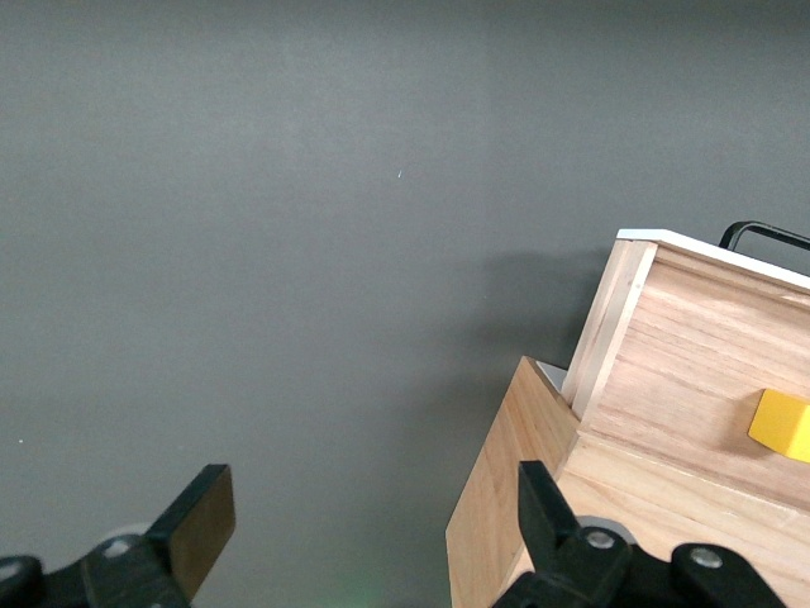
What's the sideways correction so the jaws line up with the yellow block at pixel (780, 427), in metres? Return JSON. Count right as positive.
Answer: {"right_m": 0.336}
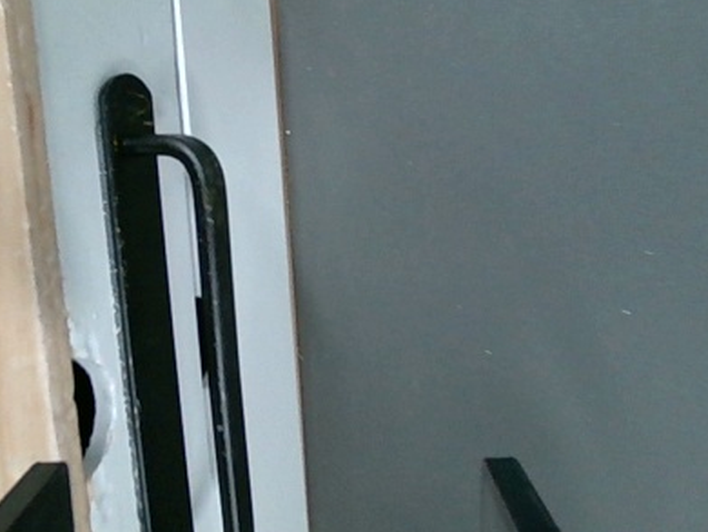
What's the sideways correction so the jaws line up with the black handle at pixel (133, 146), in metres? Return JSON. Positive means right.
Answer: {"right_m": -0.053}
